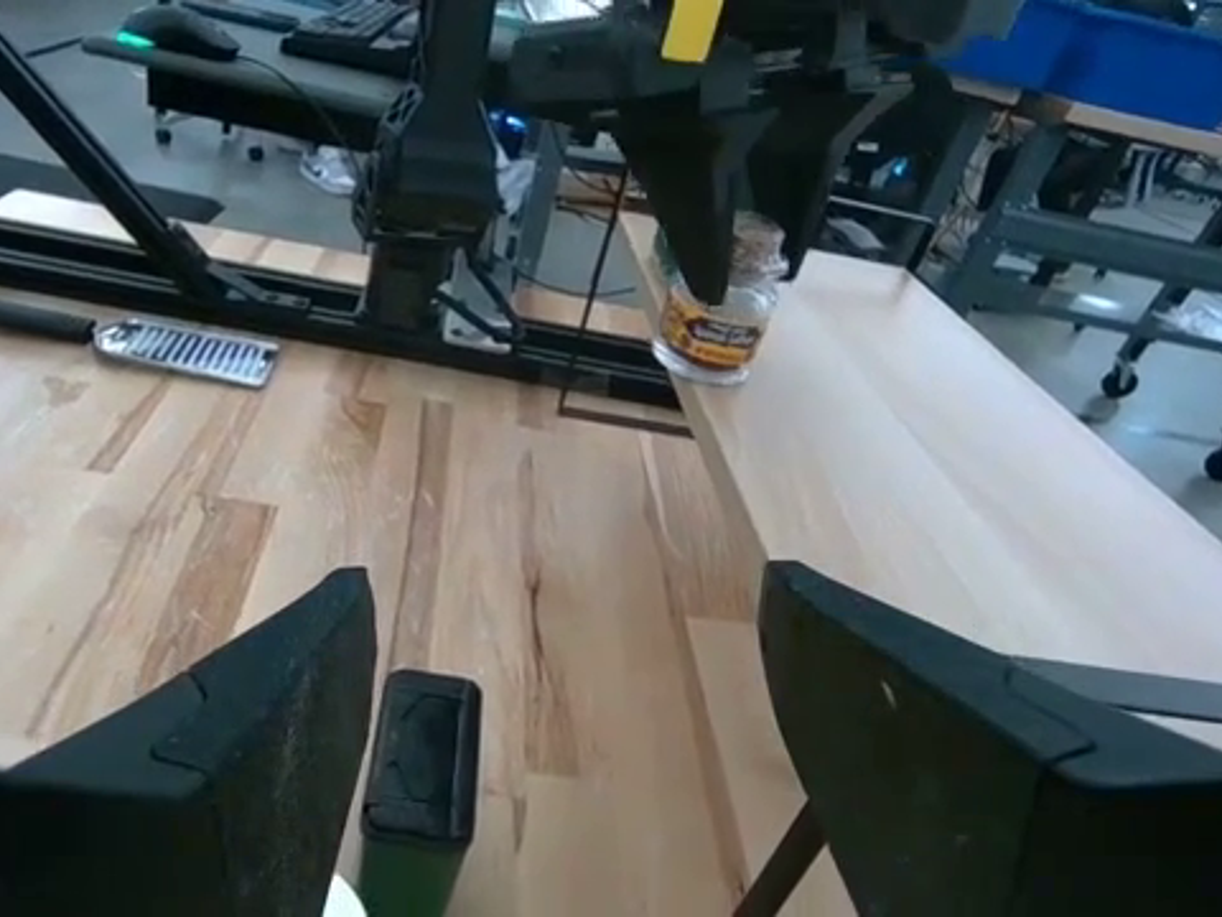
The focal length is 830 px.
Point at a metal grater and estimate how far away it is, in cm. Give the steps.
Location: (230, 357)
Opposite edges: (99, 332), (271, 367)
Size in the image = √((271 - 99)² + (367 - 332)²) = 176 px
Actual size ≈ 11.5 cm
Depth = focal length × actual size / size in the image = 830 × 11.5 / 176 = 54.2 cm
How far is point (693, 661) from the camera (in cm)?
41.3
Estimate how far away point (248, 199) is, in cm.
296.4
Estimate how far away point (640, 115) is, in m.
0.28
